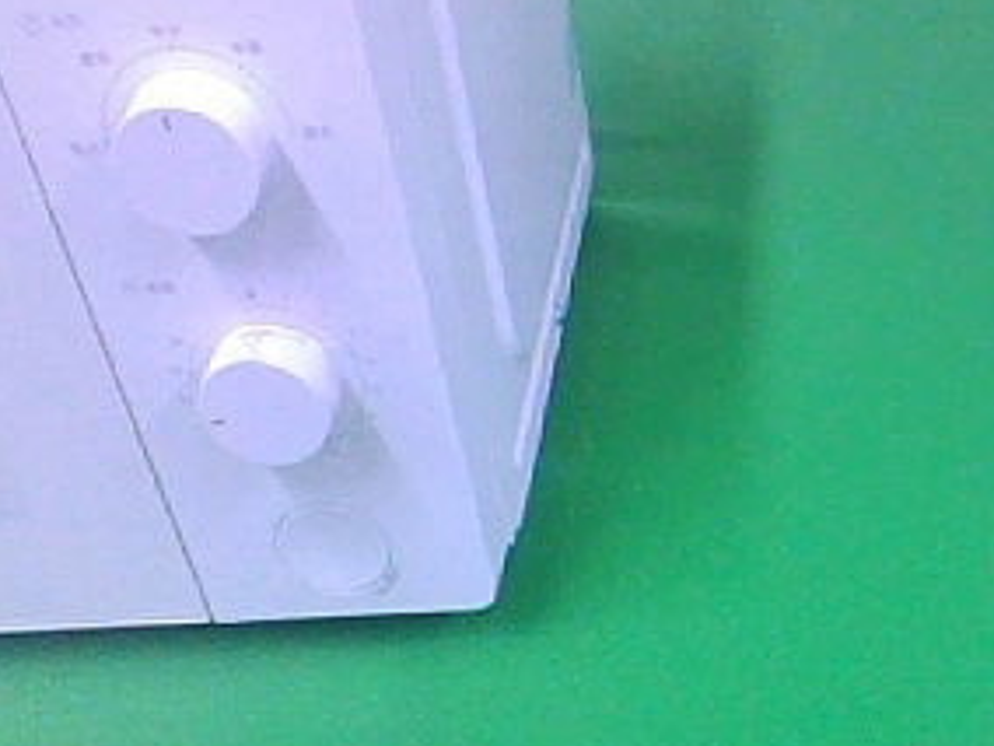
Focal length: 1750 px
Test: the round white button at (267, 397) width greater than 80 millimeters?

Nope.

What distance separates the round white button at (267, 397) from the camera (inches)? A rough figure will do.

18 inches.

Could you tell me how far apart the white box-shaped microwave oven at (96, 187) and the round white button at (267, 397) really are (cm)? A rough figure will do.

7 centimeters.

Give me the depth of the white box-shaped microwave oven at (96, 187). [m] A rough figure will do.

0.45 meters.

